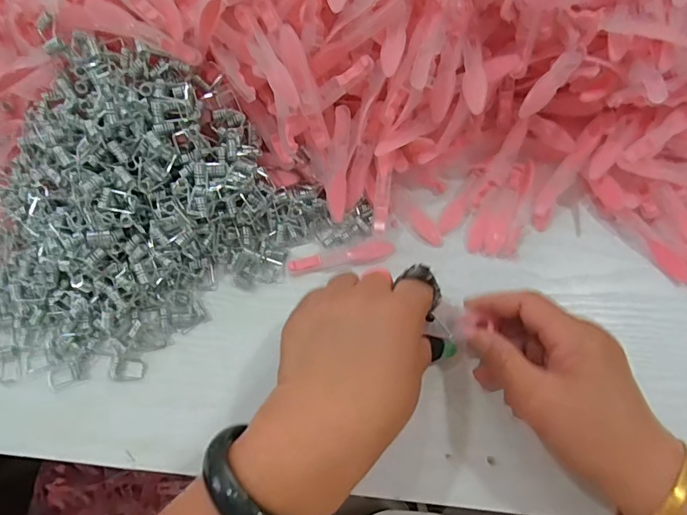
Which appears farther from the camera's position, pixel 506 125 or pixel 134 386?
pixel 506 125

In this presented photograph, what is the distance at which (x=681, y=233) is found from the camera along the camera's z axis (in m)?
0.339

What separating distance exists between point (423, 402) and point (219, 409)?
134 millimetres

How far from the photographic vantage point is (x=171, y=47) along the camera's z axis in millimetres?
314

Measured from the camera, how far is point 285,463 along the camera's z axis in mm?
216

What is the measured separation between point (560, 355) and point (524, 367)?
0.067 feet

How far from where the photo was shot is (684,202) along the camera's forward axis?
339 millimetres

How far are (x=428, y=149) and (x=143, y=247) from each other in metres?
0.207

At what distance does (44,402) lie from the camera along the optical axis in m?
0.321

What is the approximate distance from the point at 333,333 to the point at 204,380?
0.407ft

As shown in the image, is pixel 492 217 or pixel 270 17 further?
pixel 492 217

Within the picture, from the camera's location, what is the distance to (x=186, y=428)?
31.2cm

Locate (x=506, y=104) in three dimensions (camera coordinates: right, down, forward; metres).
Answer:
(0.121, -0.113, 0.355)

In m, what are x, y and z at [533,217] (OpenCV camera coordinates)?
(0.140, -0.030, 0.354)

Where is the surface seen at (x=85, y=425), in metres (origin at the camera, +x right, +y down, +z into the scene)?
(-0.169, 0.110, 0.314)

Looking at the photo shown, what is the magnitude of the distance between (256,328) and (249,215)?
0.080 metres

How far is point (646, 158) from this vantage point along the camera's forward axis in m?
0.334

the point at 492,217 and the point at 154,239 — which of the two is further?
the point at 492,217

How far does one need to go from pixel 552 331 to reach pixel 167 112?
0.277 meters

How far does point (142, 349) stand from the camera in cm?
33.0

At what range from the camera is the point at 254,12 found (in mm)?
320
